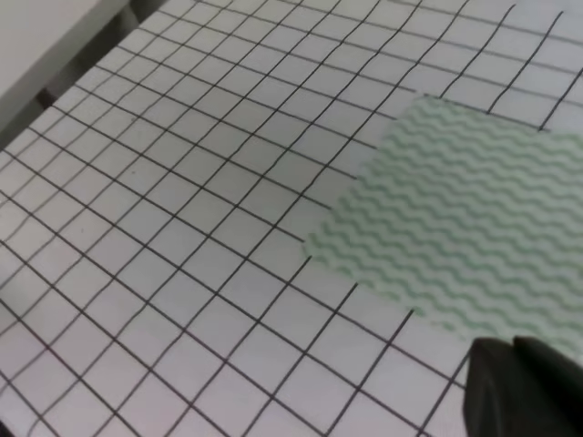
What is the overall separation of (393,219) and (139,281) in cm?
21.8

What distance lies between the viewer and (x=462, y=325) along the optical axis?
0.382 m

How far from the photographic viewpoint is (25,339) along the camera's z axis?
46.2cm

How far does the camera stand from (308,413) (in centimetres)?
36.9

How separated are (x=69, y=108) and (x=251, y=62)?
0.214 m

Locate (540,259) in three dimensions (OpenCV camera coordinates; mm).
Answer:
(188, 18, 405)

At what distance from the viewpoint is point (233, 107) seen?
1.881ft

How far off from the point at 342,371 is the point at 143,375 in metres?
0.151

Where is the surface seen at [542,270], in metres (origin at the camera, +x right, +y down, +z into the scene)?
(0.187, 0.026, 0.400)

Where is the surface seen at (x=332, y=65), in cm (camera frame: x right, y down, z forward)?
(5.2, -17.6, 57.8)

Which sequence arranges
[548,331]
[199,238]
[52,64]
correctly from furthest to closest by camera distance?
[52,64] → [199,238] → [548,331]

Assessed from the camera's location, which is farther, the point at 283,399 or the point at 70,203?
the point at 70,203

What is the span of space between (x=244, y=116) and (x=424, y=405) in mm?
334

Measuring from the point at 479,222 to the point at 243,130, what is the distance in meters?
0.244

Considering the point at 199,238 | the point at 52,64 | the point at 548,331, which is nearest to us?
the point at 548,331

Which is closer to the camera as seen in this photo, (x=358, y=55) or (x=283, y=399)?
(x=283, y=399)

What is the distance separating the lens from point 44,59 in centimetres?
70.1

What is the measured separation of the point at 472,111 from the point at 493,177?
0.253ft

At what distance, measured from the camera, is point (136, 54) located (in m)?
0.665

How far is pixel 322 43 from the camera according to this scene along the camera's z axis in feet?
1.972

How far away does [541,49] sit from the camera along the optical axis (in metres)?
0.525

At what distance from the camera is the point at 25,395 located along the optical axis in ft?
1.412
